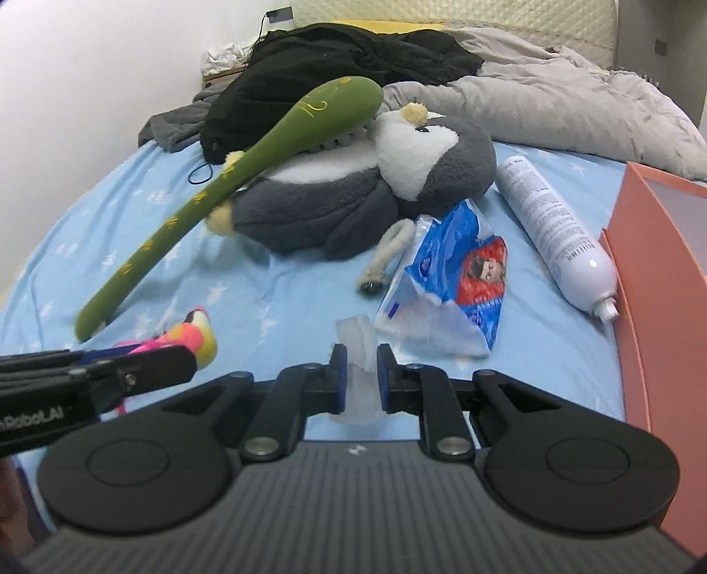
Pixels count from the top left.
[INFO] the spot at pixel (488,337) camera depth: 24 cm.
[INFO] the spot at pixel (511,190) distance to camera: 35 cm.
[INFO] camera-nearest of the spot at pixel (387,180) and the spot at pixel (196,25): The spot at pixel (387,180).
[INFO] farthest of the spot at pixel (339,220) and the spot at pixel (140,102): The spot at pixel (140,102).
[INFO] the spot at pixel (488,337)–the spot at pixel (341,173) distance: 20 cm.
